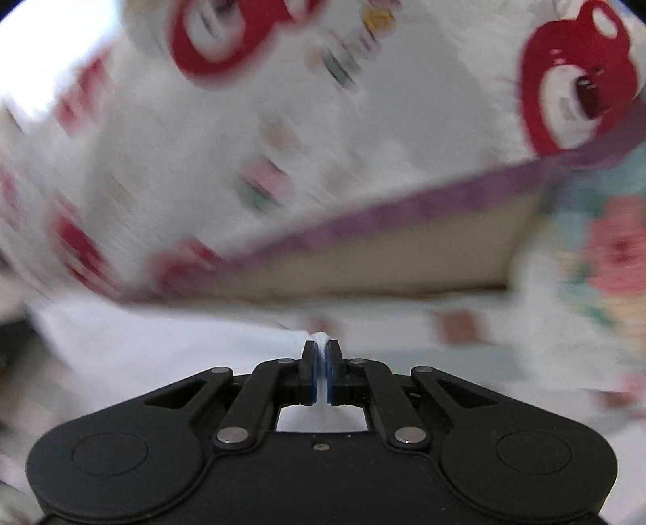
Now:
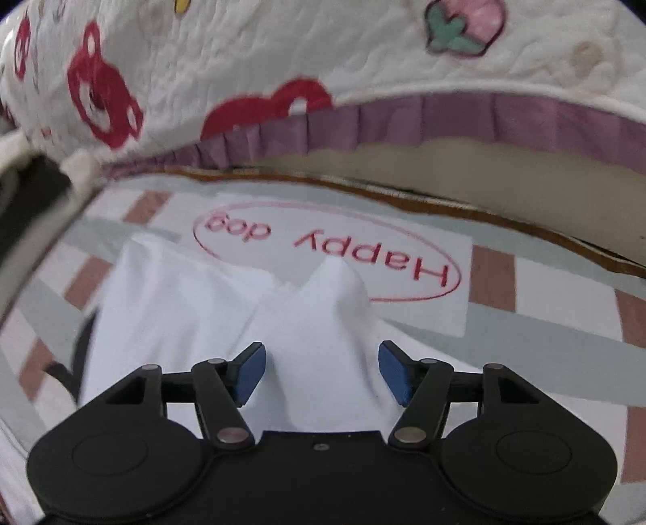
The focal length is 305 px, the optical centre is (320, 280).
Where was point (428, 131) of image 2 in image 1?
[258, 254]
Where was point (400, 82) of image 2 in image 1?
[235, 231]
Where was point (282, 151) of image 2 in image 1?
[191, 282]
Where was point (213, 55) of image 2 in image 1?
[140, 227]
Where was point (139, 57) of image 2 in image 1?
[97, 224]
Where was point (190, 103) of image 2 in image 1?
[133, 256]
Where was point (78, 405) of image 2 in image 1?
hidden
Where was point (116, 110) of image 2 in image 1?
[86, 258]
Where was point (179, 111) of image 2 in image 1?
[127, 261]
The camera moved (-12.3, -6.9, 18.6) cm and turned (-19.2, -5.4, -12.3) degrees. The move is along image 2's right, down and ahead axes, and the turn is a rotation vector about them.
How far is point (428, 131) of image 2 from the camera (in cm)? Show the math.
Match in image 1: (258, 254)
Lens distortion: too large to triangulate
Estimated depth ≈ 23.5 cm
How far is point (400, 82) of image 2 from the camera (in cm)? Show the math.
Match in image 1: (235, 231)
Lens distortion: too large to triangulate
Estimated depth ≈ 21.2 cm
